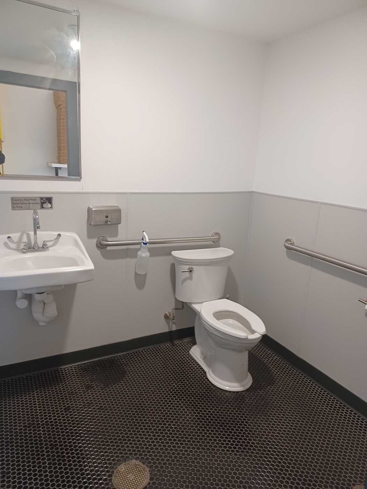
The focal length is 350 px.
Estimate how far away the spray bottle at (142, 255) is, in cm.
244.3
